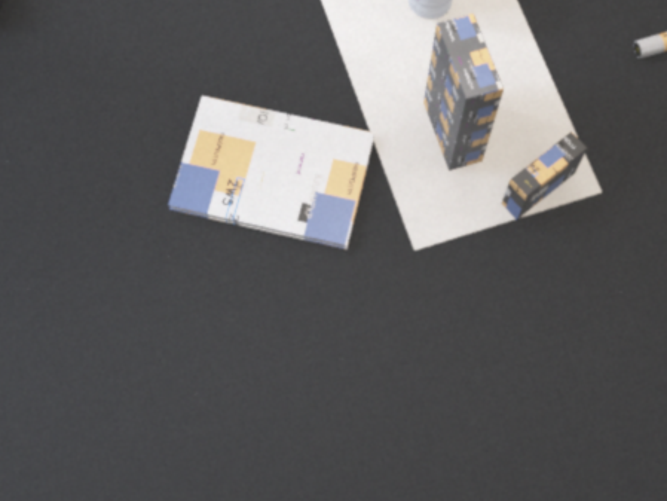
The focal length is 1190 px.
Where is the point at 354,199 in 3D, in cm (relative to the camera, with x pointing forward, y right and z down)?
(133.0, 2.3, -5.6)

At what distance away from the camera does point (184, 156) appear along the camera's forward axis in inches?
52.99

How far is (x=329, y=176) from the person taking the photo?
1.34 m

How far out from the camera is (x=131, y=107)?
1.38 metres

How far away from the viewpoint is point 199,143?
4.434ft

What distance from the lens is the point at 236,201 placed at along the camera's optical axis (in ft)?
4.36

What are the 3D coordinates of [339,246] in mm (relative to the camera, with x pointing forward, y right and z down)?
(1325, 7, -5)

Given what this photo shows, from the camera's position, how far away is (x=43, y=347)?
128.9cm

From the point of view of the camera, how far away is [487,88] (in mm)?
1185

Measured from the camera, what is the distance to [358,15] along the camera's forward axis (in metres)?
1.42

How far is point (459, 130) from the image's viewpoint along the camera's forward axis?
4.105 feet
